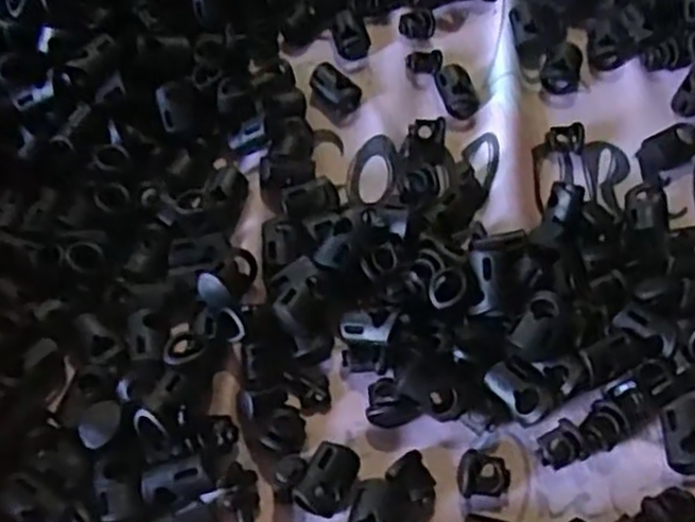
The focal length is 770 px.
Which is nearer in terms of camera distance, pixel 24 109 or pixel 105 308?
pixel 105 308

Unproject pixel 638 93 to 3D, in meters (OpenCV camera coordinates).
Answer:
(0.116, -0.067, 0.309)

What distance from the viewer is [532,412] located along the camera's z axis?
22.7cm

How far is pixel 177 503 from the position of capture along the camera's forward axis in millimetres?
213

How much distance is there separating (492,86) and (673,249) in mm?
94

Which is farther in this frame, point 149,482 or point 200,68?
point 200,68

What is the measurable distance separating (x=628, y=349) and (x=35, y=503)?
17.8 centimetres

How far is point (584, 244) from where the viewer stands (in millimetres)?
260

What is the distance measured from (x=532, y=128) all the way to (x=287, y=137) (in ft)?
0.308

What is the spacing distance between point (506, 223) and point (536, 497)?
0.094 m

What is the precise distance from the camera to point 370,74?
0.314 m

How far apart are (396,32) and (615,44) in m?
0.089

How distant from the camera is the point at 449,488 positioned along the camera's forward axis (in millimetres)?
223

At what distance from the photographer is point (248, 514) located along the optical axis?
213 millimetres

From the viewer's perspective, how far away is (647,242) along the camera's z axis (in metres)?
0.260

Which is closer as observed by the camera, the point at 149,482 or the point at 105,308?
the point at 149,482

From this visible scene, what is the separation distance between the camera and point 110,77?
0.278m

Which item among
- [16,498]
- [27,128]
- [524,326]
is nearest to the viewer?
[16,498]

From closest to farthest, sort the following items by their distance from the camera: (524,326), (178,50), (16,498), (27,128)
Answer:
(16,498), (524,326), (27,128), (178,50)

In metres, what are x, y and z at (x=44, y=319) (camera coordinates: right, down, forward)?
(-0.094, 0.018, 0.238)

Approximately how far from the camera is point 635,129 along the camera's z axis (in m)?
0.300

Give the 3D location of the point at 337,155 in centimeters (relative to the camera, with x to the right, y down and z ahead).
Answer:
(-0.4, -4.0, 29.2)

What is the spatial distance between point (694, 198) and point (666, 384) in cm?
8.2
